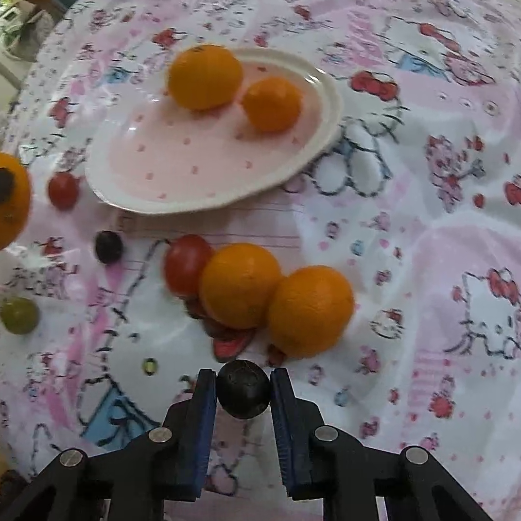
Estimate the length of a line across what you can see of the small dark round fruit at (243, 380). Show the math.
Physical size ~ 2.3 cm
Endpoints: (243, 359), (243, 419)
Apparent size = 419 - 359 = 60 px
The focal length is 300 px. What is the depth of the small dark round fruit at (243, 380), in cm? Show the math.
Distance from the camera = focal length * physical size / apparent size = 300 * 2.3 / 60 = 11.5 cm
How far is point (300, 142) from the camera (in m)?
0.181
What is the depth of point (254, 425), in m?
0.139
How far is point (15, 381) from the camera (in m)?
0.178
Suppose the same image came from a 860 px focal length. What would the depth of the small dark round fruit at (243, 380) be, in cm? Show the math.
Distance from the camera = focal length * physical size / apparent size = 860 * 2.3 / 60 = 33.0 cm
